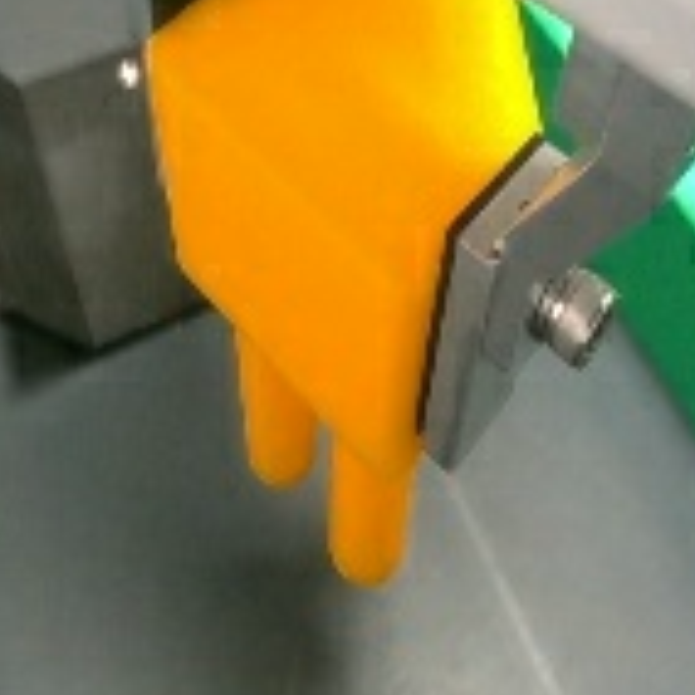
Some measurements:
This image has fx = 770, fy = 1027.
Does the spot at pixel (x=85, y=354) lie beyond 60 cm of the camera?
=> no
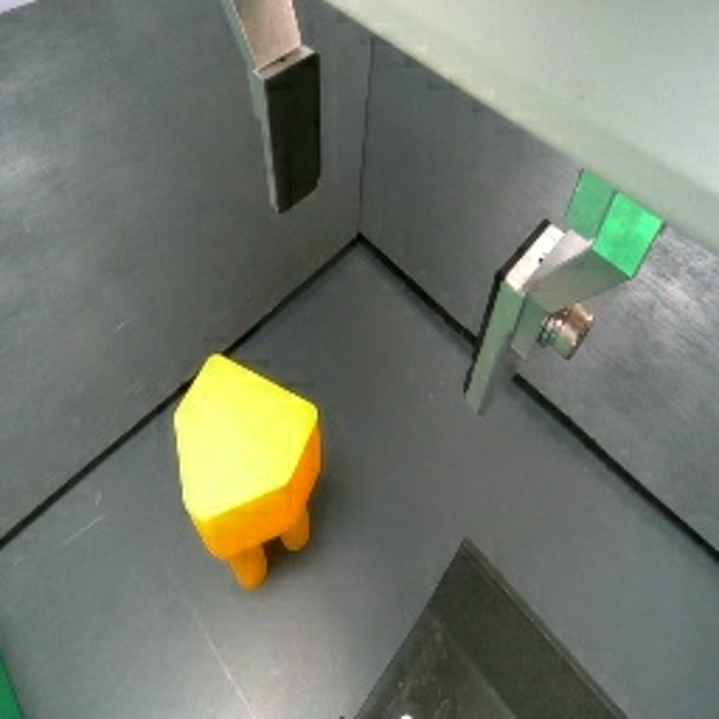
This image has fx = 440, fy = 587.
Does the spot at pixel (x=251, y=54) lie beyond 20 cm of the camera?
=> no
